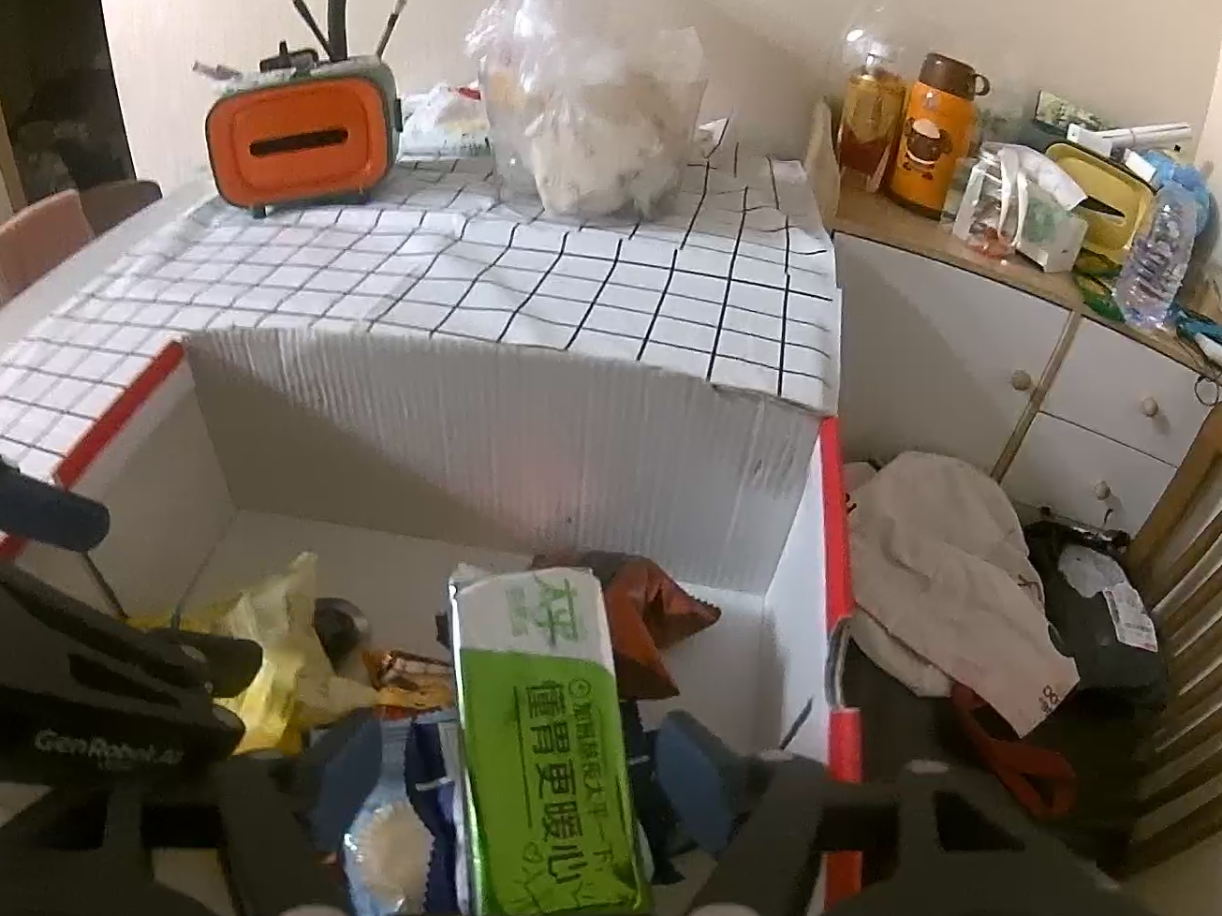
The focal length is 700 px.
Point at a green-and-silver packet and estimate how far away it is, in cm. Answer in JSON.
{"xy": [548, 730], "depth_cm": 18.5}
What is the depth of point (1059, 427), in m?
0.62
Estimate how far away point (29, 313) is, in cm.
54.3
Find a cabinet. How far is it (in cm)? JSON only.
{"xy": [1035, 364], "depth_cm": 58.8}
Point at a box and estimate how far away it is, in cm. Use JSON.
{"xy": [501, 421], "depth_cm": 27.5}
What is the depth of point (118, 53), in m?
0.91
